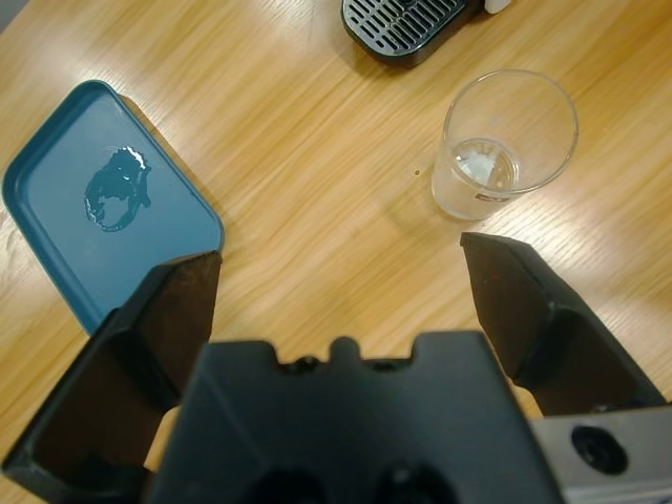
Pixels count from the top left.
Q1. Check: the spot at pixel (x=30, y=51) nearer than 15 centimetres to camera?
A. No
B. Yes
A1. A

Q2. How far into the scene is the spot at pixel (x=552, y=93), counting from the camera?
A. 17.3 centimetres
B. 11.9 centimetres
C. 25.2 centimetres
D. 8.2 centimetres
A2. A

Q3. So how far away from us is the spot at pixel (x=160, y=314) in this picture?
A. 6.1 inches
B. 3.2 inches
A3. B

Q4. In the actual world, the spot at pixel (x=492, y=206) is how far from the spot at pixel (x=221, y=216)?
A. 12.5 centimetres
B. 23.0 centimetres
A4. B

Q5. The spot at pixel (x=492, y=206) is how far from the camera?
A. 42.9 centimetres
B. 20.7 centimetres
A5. B

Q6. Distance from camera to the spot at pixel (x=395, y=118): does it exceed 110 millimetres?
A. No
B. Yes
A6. B

